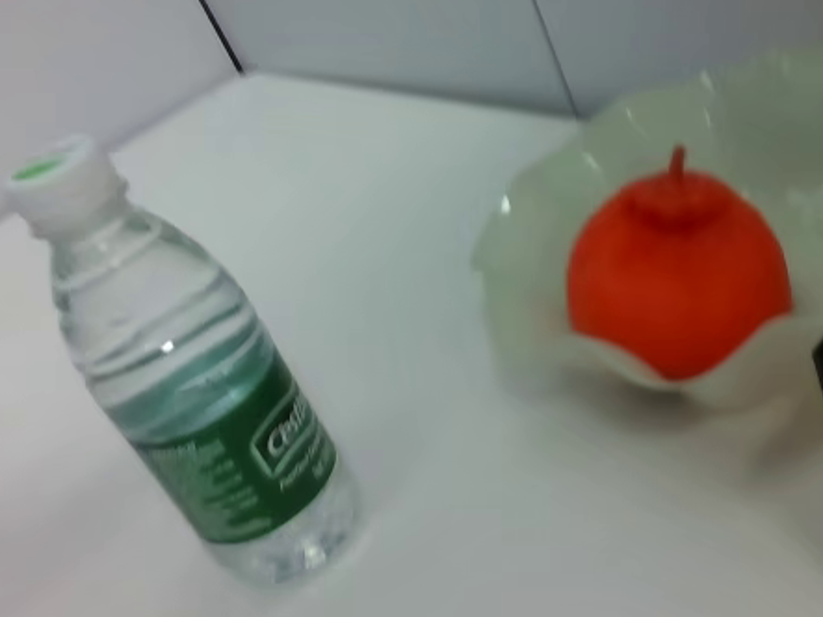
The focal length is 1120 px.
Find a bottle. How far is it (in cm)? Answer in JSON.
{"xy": [188, 374], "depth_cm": 37.3}
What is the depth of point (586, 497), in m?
0.405
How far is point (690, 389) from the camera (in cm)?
36.9
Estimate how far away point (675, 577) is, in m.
0.362
